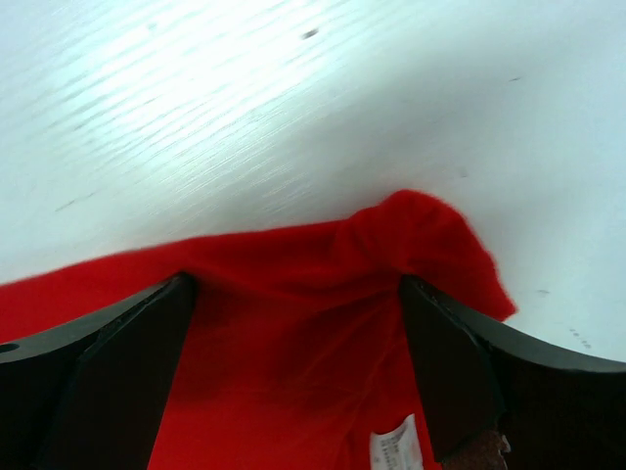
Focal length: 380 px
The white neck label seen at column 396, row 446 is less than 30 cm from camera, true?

yes

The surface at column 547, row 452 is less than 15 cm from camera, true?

yes

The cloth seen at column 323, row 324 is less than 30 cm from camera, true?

yes

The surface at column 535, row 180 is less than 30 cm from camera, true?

yes

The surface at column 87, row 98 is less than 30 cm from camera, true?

yes

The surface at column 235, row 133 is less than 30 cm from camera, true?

yes

